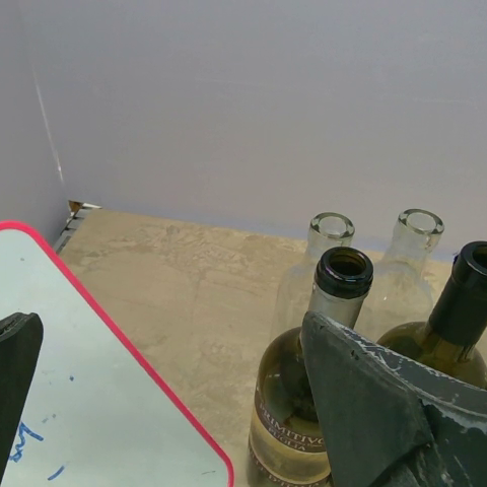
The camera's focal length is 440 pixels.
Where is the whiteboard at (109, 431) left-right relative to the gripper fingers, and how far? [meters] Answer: left 0.054
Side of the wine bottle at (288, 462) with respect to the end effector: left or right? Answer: right
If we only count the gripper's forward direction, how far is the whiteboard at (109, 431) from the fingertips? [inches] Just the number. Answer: 1.4
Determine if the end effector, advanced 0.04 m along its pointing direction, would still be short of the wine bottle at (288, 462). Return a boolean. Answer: false
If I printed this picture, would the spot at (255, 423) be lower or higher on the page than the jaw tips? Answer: lower
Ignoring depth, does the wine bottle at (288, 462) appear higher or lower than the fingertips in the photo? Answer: lower
